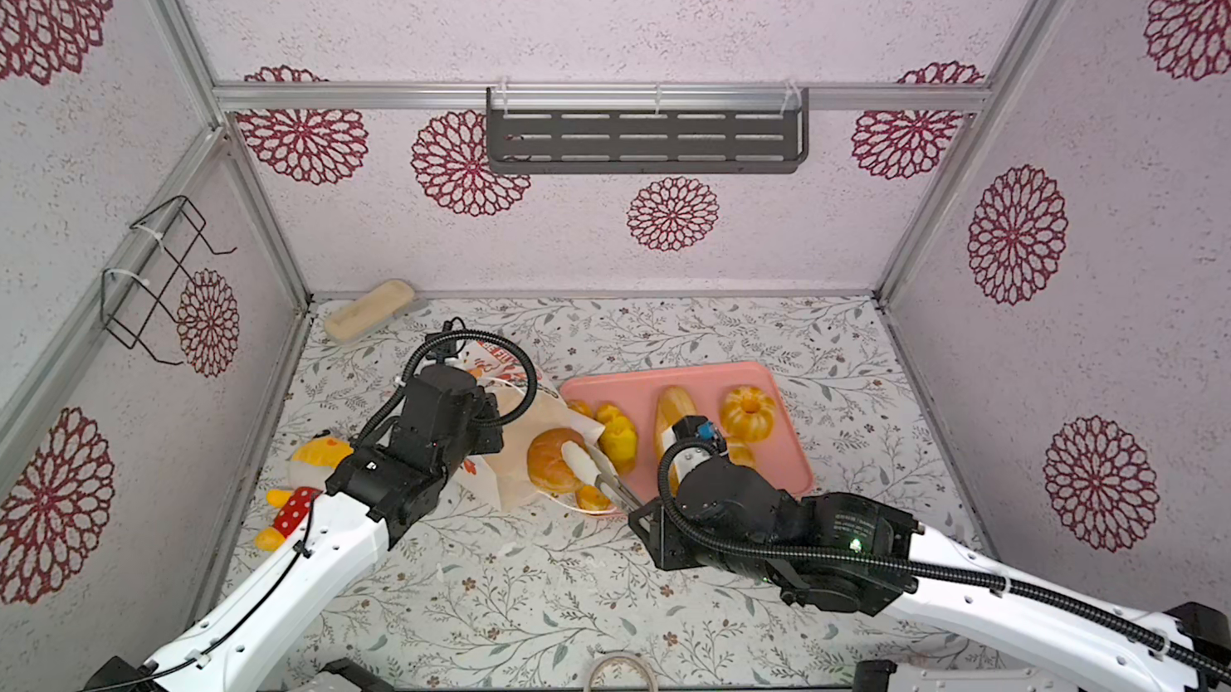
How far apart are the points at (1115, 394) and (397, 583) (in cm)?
97.2
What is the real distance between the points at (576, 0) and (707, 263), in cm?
55.9
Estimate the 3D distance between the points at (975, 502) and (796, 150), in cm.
64.0
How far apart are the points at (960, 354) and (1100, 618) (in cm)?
76.4
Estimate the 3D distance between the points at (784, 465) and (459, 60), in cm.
80.1
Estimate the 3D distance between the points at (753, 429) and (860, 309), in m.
0.417
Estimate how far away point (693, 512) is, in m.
0.492
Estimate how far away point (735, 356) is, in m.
1.155
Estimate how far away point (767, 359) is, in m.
1.142
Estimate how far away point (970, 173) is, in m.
1.033
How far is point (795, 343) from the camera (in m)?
1.170
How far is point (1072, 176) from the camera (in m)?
0.831
